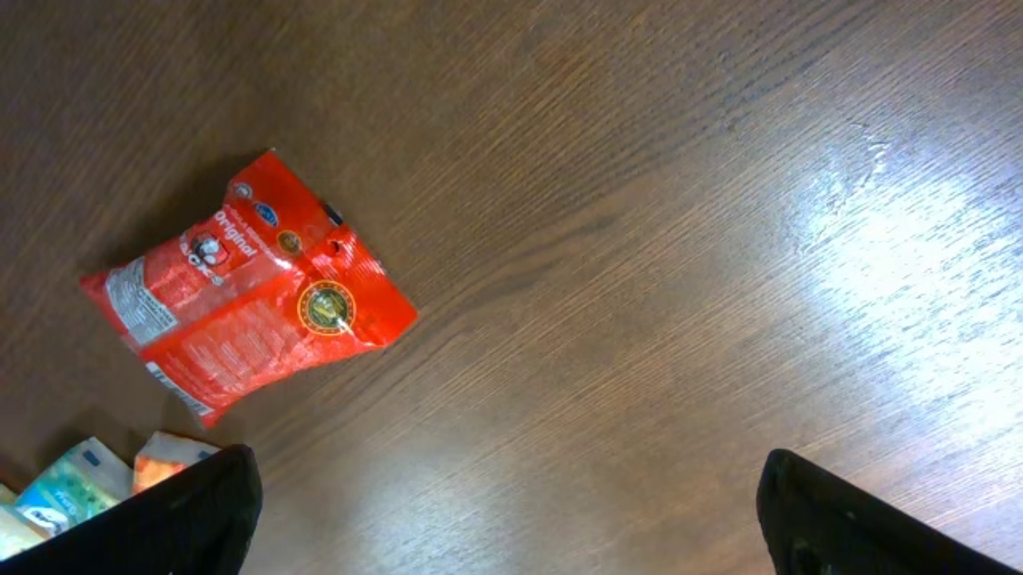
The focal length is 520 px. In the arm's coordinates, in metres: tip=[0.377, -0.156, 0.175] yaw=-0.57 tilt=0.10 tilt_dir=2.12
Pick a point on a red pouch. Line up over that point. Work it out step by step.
Red pouch: at (261, 297)
Going straight down, the gripper lands at: (540, 219)
Gap right in the image ≈ -0.134 m
Gap up in the image ≈ -0.034 m
Image right, in the arm's axes = (cos(yaw), sin(yaw)) = (cos(-0.57), sin(-0.57)) = (0.842, -0.540)
Image up, in the arm's axes = (-sin(yaw), cos(yaw)) = (0.540, 0.842)
Move = gap right × image right + gap up × image up = -0.134 × (0.842, -0.540) + (-0.034) × (0.540, 0.842) = (-0.131, 0.044) m
Goal = tip + move = (0.377, -0.156) + (-0.131, 0.044) = (0.246, -0.112) m
Distance to move = √((-0.131)² + 0.044²) = 0.138 m
Already lined up (within 0.02 m)? 0.138 ≥ 0.02, so no
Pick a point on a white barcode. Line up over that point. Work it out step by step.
White barcode: at (197, 406)
Going straight down, the gripper lands at: (540, 219)
Gap right in the image ≈ -0.191 m
Gap up in the image ≈ -0.107 m
Image right, in the arm's axes = (cos(yaw), sin(yaw)) = (cos(-0.57), sin(-0.57)) = (0.842, -0.540)
Image up, in the arm's axes = (-sin(yaw), cos(yaw)) = (0.540, 0.842)
Move = gap right × image right + gap up × image up = -0.191 × (0.842, -0.540) + (-0.107) × (0.540, 0.842) = (-0.219, 0.013) m
Goal = tip + move = (0.377, -0.156) + (-0.219, 0.013) = (0.158, -0.143) m
Distance to move = √((-0.219)² + 0.013²) = 0.219 m
Already lined up (within 0.02 m)? 0.219 ≥ 0.02, so no
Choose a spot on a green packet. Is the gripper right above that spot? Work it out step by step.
Green packet: at (83, 484)
Going straight down, the gripper lands at: (540, 219)
Gap right in the image ≈ -0.293 m
Gap up in the image ≈ -0.179 m
Image right, in the arm's axes = (cos(yaw), sin(yaw)) = (cos(-0.57), sin(-0.57)) = (0.842, -0.540)
Image up, in the arm's axes = (-sin(yaw), cos(yaw)) = (0.540, 0.842)
Move = gap right × image right + gap up × image up = -0.293 × (0.842, -0.540) + (-0.179) × (0.540, 0.842) = (-0.343, 0.008) m
Goal = tip + move = (0.377, -0.156) + (-0.343, 0.008) = (0.034, -0.148) m
Distance to move = √((-0.343)² + 0.008²) = 0.343 m
Lined up (within 0.02 m)? 0.343 ≥ 0.02, so no
